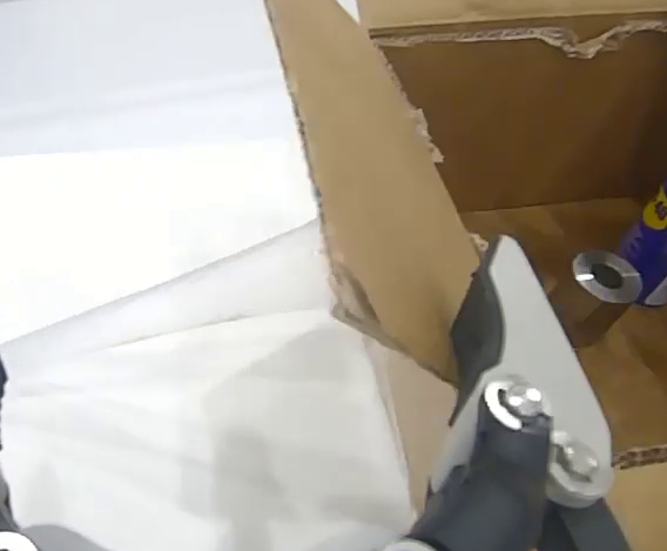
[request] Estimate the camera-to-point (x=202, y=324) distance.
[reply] 37.3cm
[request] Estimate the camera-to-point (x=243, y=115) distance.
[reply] 142.1cm
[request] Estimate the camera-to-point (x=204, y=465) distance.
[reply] 32.3cm
